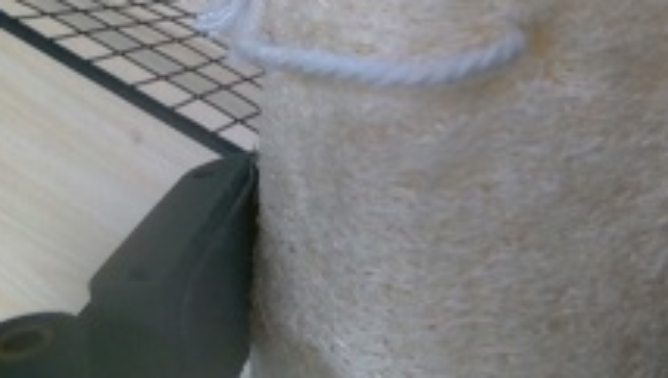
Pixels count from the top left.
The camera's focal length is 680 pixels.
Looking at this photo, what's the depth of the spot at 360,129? 69 mm
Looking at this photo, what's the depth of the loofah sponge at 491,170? 66 mm
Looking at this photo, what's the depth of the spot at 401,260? 72 mm
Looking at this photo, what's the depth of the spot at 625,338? 73 mm
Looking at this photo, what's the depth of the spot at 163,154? 278 mm
